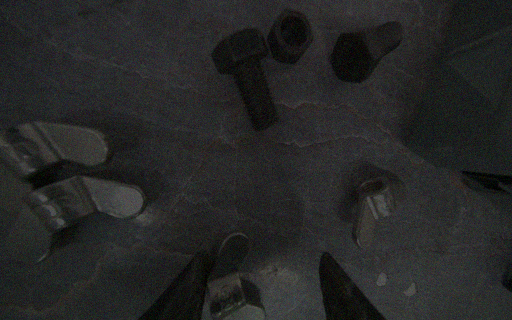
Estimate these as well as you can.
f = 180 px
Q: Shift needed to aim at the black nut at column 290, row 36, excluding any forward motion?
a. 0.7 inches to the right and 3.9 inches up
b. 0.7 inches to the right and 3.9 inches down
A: a
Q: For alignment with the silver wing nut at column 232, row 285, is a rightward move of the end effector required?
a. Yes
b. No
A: b
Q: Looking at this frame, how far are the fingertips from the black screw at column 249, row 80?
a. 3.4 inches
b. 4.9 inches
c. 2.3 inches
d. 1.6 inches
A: a
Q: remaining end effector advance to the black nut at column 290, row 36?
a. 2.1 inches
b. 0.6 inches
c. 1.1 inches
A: a
